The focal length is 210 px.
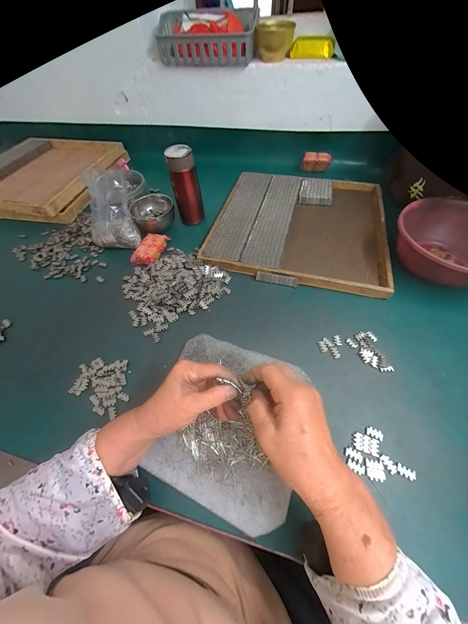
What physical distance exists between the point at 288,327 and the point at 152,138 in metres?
0.856

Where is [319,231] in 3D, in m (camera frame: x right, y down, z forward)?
(0.209, -0.196, 0.518)

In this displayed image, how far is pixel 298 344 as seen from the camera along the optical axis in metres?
0.369

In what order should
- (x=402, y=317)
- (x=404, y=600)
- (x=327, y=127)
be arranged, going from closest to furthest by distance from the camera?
(x=404, y=600) → (x=402, y=317) → (x=327, y=127)

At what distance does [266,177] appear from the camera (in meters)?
0.642

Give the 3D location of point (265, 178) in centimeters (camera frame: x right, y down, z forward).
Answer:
(9.4, -40.1, 63.8)

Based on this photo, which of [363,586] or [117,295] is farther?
[117,295]

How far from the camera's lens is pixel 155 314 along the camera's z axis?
416 millimetres

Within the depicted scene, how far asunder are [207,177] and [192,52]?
0.286 meters

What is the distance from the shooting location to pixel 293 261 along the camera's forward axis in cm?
47.8

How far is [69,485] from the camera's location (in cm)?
22.3

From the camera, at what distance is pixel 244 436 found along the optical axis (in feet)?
0.947

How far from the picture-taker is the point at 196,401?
0.238m

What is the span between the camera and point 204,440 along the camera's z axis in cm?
28.7

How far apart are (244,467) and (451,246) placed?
59.5 centimetres

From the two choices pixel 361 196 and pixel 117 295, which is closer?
pixel 117 295

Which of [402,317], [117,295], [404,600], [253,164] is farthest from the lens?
[253,164]

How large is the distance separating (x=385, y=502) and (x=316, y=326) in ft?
0.797

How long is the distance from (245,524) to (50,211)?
0.796 m

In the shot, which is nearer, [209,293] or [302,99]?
[209,293]

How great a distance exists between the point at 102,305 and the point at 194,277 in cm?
20.4

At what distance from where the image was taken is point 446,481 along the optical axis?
259mm

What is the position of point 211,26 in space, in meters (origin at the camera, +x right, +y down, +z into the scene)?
(-0.055, -0.709, 0.526)
